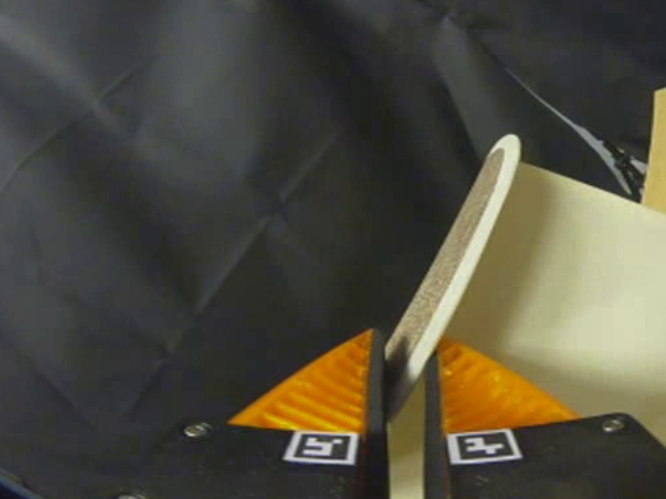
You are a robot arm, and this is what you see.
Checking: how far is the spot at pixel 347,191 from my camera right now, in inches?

21.6

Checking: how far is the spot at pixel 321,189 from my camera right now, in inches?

21.2

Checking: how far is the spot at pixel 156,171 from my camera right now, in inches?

18.4

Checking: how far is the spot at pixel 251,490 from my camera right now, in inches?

2.6

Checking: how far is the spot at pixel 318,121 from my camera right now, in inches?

21.0

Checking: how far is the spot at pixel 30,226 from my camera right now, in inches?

15.8

